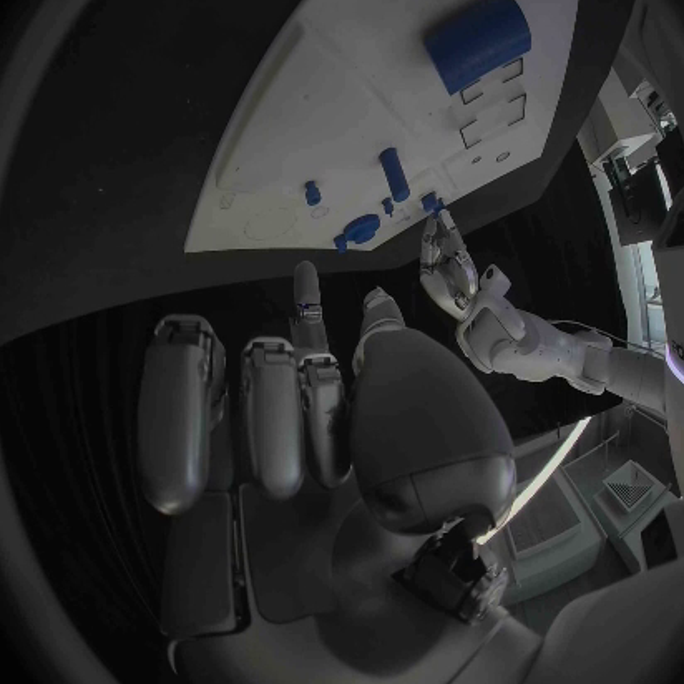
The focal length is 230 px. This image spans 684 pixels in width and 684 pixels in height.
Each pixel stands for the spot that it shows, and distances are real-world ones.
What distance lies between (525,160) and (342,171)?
1.033ft

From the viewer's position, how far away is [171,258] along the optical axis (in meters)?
0.215

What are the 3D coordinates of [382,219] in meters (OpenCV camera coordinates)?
(0.068, -0.164, 0.347)

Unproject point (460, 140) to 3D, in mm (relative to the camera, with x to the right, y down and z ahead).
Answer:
(129, -176, 182)

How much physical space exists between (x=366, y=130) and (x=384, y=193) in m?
0.136

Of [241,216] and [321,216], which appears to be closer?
[241,216]

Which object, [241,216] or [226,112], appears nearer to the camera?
[226,112]

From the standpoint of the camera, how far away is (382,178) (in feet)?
0.663

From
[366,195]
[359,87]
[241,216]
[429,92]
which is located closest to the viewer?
[359,87]

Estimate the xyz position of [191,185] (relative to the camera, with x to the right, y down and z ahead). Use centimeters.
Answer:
(-12.5, -10.1, 14.1)

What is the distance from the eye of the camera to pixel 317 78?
0.087 m

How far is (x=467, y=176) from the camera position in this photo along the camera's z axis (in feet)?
0.842

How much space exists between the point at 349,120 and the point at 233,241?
0.179 meters

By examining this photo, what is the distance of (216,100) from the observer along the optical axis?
90 mm

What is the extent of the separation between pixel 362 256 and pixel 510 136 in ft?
1.282

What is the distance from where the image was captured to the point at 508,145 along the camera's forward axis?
7.39 inches

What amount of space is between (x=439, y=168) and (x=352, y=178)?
5.14 inches

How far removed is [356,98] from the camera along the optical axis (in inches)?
4.18

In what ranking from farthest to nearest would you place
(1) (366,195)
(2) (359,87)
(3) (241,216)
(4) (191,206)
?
(1) (366,195) → (3) (241,216) → (4) (191,206) → (2) (359,87)

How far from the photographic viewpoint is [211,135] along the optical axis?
4.37 inches

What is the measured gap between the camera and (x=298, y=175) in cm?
15.8

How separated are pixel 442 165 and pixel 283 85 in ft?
0.724

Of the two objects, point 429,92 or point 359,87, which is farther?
point 429,92
